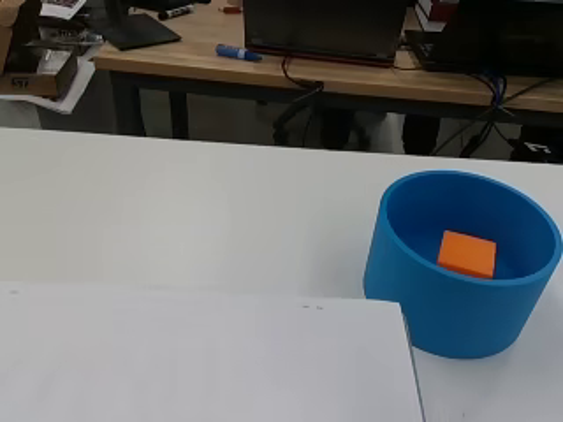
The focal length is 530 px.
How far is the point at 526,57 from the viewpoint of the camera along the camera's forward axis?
1.29 metres

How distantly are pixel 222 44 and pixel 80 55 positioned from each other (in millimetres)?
665

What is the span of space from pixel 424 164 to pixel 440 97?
56.5 cm

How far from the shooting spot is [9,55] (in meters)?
1.53

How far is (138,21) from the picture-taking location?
1.44m

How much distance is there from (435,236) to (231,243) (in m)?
0.23

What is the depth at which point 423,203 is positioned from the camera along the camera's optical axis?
580mm

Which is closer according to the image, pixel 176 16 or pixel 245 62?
pixel 245 62

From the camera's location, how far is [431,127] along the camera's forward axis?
2.29 m

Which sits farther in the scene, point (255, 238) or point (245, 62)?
point (245, 62)

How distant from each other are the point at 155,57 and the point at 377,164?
760 mm

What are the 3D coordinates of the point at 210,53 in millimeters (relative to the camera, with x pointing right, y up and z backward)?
(-182, 389, -1322)

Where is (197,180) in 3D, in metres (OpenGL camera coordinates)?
(-0.112, 0.040, -0.697)

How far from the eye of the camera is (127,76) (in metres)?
1.31

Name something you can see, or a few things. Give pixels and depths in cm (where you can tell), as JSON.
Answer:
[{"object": "blue bowl", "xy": [440, 308], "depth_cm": 46.5}, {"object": "top book", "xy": [203, 361]}, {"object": "orange cube", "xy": [467, 254], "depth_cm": 52.2}]

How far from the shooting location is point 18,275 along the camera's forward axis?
0.55m

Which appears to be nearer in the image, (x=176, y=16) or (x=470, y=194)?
(x=470, y=194)

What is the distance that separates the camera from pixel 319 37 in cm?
128.3
